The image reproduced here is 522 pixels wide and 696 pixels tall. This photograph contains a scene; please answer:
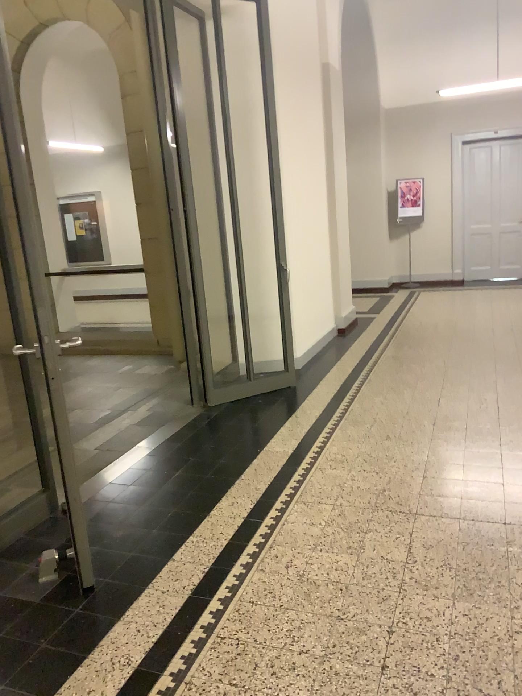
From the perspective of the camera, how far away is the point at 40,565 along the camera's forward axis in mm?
2531

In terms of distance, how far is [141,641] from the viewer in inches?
82.5

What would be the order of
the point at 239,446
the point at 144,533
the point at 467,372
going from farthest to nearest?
1. the point at 467,372
2. the point at 239,446
3. the point at 144,533

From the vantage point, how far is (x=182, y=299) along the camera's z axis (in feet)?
14.8

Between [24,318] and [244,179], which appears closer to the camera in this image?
[24,318]

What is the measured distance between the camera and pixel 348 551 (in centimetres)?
253

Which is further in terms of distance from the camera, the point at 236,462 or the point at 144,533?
the point at 236,462

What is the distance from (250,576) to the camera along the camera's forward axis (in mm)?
2420

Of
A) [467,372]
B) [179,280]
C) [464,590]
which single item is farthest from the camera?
[467,372]

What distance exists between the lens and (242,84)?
4.39m

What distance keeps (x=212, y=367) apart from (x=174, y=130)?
1882mm

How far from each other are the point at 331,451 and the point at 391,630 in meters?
1.59

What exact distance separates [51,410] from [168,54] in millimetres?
2935

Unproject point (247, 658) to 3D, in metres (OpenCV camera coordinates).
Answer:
(-0.04, 1.09, 1.99)

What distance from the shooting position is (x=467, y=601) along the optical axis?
216cm

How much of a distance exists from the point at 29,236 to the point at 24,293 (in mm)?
296

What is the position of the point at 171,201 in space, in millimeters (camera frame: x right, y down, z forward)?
(-658, -1035, 4301)

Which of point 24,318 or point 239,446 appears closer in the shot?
point 24,318

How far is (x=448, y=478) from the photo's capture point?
3102mm

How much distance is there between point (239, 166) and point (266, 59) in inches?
32.3

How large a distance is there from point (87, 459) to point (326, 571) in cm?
193

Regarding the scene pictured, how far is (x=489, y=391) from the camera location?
14.3 ft

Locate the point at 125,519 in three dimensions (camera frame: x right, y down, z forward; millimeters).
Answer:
(-689, 914, 2955)
